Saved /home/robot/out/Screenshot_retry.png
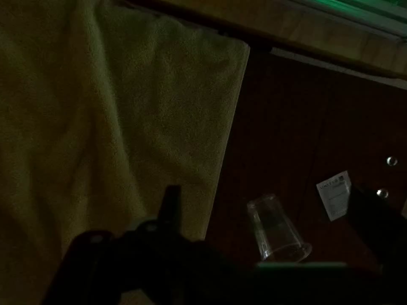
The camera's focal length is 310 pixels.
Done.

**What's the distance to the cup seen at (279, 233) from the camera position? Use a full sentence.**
The cup seen at (279, 233) appears at a camera distance of 520 millimeters.

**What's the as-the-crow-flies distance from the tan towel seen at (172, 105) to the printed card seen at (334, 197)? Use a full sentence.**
The real-world distance between the tan towel seen at (172, 105) and the printed card seen at (334, 197) is approximately 342 millimeters.

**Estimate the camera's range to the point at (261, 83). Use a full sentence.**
The camera is separated from the point at (261, 83) by 547 millimeters.

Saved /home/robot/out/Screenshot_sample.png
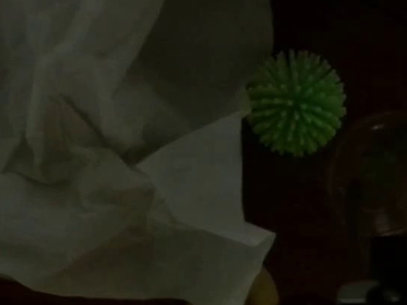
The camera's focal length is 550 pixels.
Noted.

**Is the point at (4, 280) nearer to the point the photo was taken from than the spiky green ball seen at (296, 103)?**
nope

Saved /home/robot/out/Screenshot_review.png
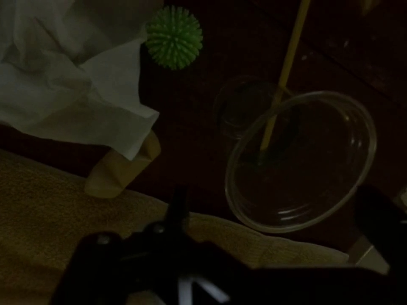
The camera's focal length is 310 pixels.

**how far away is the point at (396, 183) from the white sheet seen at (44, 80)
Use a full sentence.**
The real-world distance between the white sheet seen at (44, 80) and the point at (396, 183) is approximately 384 millimeters.

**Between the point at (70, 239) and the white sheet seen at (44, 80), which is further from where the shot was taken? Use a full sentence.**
Of the pair the white sheet seen at (44, 80) and the point at (70, 239), the one farther out is the point at (70, 239).

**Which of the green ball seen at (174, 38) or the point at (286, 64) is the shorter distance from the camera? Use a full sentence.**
Between the green ball seen at (174, 38) and the point at (286, 64), the one more in the foreground is the green ball seen at (174, 38).

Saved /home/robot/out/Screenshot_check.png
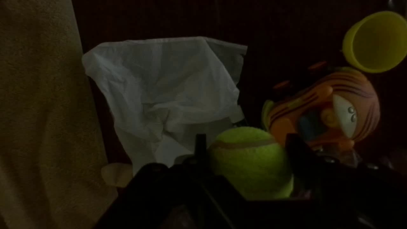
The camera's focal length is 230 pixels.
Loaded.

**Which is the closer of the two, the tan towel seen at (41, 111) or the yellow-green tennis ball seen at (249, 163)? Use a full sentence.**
Comparing the tan towel seen at (41, 111) and the yellow-green tennis ball seen at (249, 163), the smaller distance from the camera belongs to the yellow-green tennis ball.

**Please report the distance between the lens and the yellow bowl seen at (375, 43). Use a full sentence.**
The yellow bowl seen at (375, 43) lies at roughly 256 millimeters from the camera.

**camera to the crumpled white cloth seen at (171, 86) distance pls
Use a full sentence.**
From the look of it, the crumpled white cloth seen at (171, 86) is 287 millimeters from the camera.

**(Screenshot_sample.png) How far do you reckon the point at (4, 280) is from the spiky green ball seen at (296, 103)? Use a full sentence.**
The real-world distance between the point at (4, 280) and the spiky green ball seen at (296, 103) is approximately 137 millimeters.

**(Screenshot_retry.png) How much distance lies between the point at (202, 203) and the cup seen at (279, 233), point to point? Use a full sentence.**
distance from the point at (202, 203) to the cup seen at (279, 233) is roughly 141 millimeters

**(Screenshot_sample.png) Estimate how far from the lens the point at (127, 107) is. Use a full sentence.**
In camera coordinates, the point at (127, 107) has a depth of 195 millimeters.

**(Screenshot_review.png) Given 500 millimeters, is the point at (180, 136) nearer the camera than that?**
yep

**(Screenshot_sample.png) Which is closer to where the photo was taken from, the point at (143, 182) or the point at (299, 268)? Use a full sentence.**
Measured from the camera, the closer of the point at (143, 182) and the point at (299, 268) is the point at (143, 182).

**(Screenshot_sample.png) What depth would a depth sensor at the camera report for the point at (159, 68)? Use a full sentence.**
The camera sees the point at (159, 68) at a depth of 208 millimeters.

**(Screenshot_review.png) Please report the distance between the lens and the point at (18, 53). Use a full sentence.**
Relative to the camera, the point at (18, 53) sits at a depth of 199 millimeters.

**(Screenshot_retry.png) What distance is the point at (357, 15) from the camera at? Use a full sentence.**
The depth of the point at (357, 15) is 502 millimeters.

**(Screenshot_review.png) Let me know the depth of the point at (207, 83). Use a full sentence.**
The estimated depth of the point at (207, 83) from the camera is 248 millimeters.

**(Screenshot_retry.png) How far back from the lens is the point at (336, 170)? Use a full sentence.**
Seen from the camera, the point at (336, 170) lies at a depth of 574 millimeters.

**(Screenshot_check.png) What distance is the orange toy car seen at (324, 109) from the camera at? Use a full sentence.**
The orange toy car seen at (324, 109) sits 235 millimeters from the camera.

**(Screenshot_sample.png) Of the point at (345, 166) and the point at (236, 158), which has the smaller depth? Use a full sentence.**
Between the point at (236, 158) and the point at (345, 166), the nearer to the camera turns out to be the point at (236, 158).

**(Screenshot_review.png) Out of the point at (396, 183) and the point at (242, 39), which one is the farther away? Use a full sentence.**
Of the point at (396, 183) and the point at (242, 39), the camera is farther from the point at (396, 183).

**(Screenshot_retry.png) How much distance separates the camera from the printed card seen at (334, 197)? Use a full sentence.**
The distance from the camera to the printed card seen at (334, 197) is 577 millimeters.

